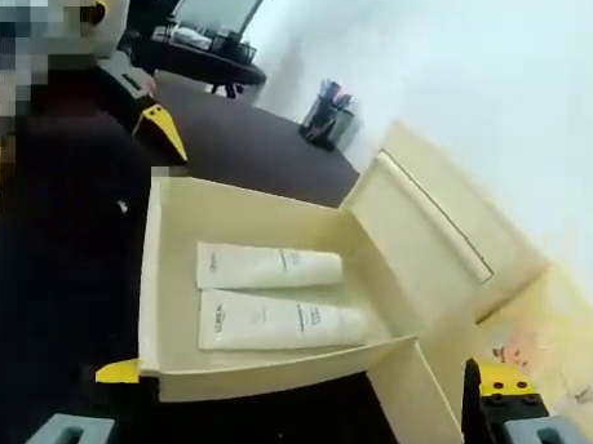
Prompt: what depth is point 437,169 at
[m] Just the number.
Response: 0.159

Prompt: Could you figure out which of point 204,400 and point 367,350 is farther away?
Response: point 367,350

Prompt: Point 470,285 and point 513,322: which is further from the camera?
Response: point 513,322

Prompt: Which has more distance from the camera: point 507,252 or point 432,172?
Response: point 432,172

